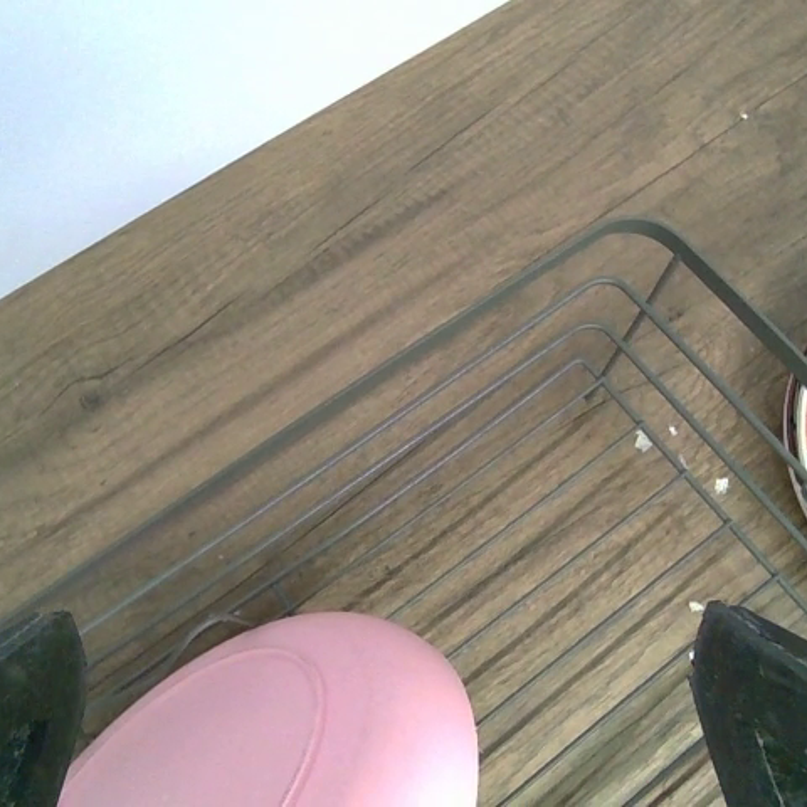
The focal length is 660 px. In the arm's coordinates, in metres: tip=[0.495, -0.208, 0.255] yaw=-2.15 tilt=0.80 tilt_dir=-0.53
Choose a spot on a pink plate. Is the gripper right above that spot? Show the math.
Pink plate: at (333, 710)
Spot straight below the gripper: (410, 656)
Gap right in the picture ≈ -0.023 m
Gap up in the picture ≈ -0.015 m
Picture right, in the arm's axes = (cos(yaw), sin(yaw)) = (cos(-2.15), sin(-2.15)) = (-0.547, -0.837)
Picture up, in the arm's axes = (-sin(yaw), cos(yaw)) = (0.837, -0.547)
Move = gap right * picture right + gap up * picture up = -0.023 * (-0.547, -0.837) + (-0.015) * (0.837, -0.547) = (0.000, 0.027) m
New position = tip + move = (0.495, -0.208) + (0.000, 0.027) = (0.495, -0.181) m
Length of the move = sqrt(0.000^2 + 0.027^2) = 0.027 m
Lined up (within 0.02 m)? 0.027 >= 0.02, so no
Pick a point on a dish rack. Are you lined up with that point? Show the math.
Dish rack: at (535, 488)
Spot straight below the gripper: (410, 656)
Gap right in the picture ≈ 0.063 m
Gap up in the picture ≈ 0.082 m
Picture right, in the arm's axes = (cos(yaw), sin(yaw)) = (cos(-2.15), sin(-2.15)) = (-0.547, -0.837)
Picture up, in the arm's axes = (-sin(yaw), cos(yaw)) = (0.837, -0.547)
Move = gap right * picture right + gap up * picture up = 0.063 * (-0.547, -0.837) + 0.082 * (0.837, -0.547) = (0.034, -0.098) m
New position = tip + move = (0.495, -0.208) + (0.034, -0.098) = (0.529, -0.306) m
Length of the move = sqrt(0.034^2 + (-0.098)^2) = 0.104 m
Lined up (within 0.02 m)? 0.104 >= 0.02, so no
